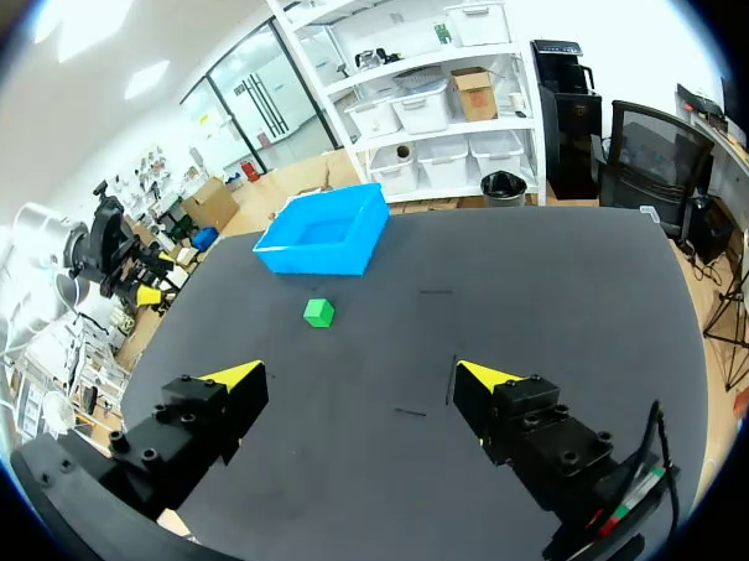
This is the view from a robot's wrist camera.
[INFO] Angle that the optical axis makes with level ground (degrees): 44
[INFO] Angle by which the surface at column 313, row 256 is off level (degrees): 86
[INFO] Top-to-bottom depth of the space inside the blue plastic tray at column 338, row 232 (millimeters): 67
